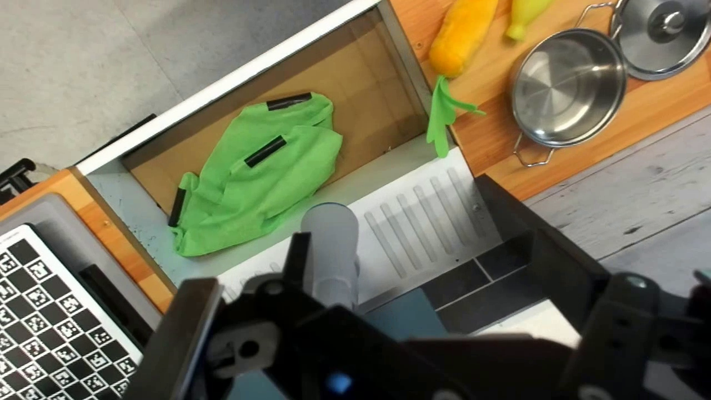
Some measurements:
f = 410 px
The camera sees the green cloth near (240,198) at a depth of 449 millimeters.
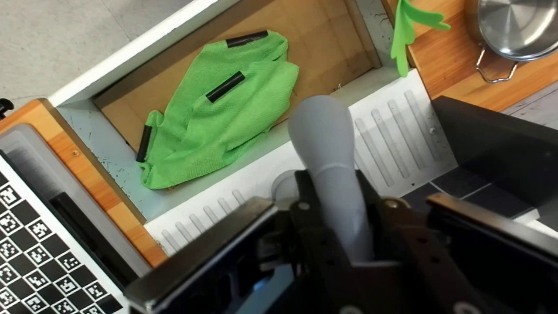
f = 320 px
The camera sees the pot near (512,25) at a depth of 281 millimeters.
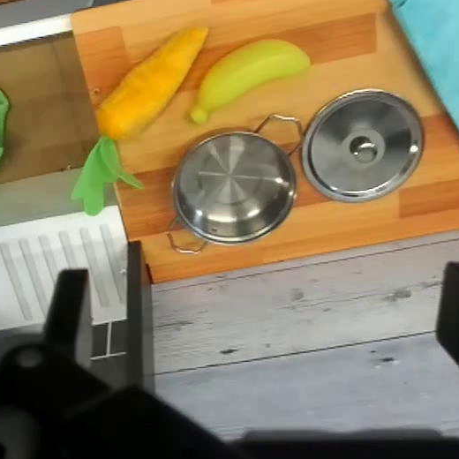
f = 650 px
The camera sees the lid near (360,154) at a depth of 516 millimeters.
